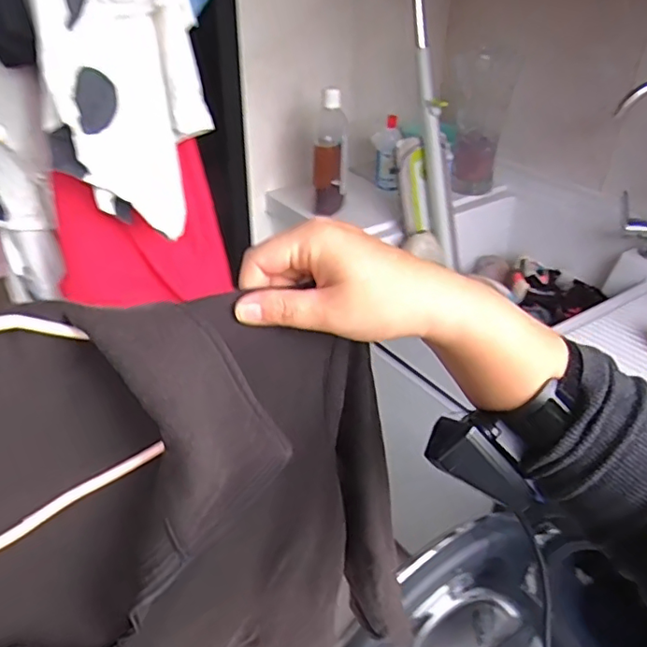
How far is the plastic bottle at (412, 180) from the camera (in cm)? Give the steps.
Edges: (407, 137), (416, 233)
Real size ~ 21.5 cm
Apparent size = sqrt((416 - 407)**2 + (233 - 137)**2) = 96 px
Focal length ~ 570 px
Distance = focal length * real size / apparent size = 570 * 21.5 / 96 = 127.7 cm
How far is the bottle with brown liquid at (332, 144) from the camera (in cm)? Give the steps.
Edges: (333, 87), (327, 216)
Real size ~ 29.0 cm
Apparent size = sqrt((333 - 327)**2 + (216 - 87)**2) = 129 px
Distance = focal length * real size / apparent size = 570 * 29.0 / 129 = 128.1 cm
